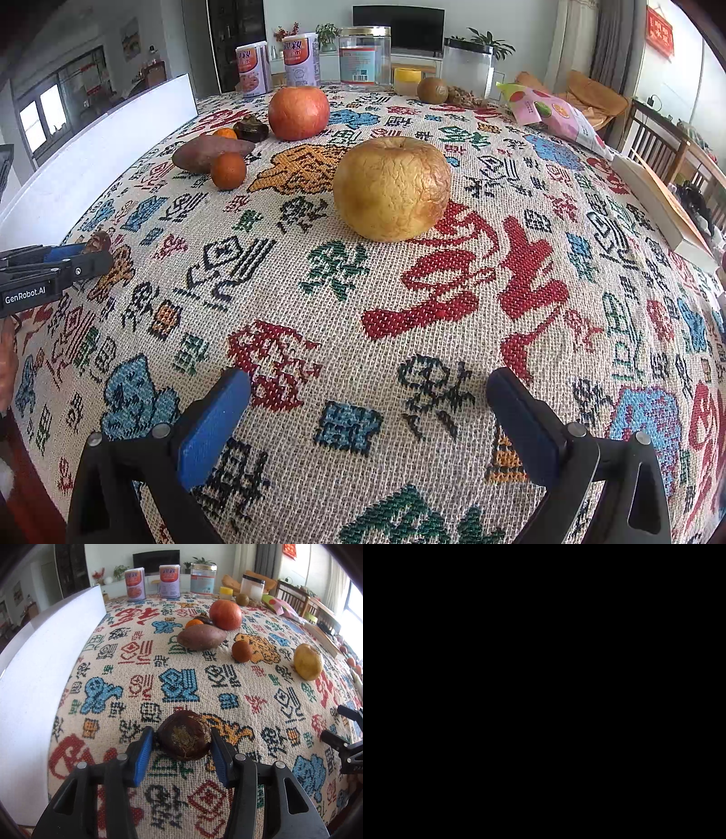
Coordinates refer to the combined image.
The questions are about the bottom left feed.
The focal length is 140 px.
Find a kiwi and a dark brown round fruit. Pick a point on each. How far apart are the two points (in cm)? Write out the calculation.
Kiwi: at (242, 600), depth ≈ 35.0 cm
Dark brown round fruit: at (184, 740), depth ≈ 9.7 cm
Offset across the image ≈ 39.8 cm
Depth offset = 35.0 - 9.7 = 25.3 cm
Total distance = √(offset across the image² + depth offset²) = √(39.8² + 25.3²) = 47.2 cm
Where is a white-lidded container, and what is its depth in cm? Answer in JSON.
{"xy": [252, 589], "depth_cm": 34.0}
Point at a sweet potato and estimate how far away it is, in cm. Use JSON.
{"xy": [201, 640], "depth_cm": 17.6}
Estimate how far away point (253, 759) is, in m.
0.108
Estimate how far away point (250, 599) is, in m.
0.367
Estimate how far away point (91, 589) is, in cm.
21.0
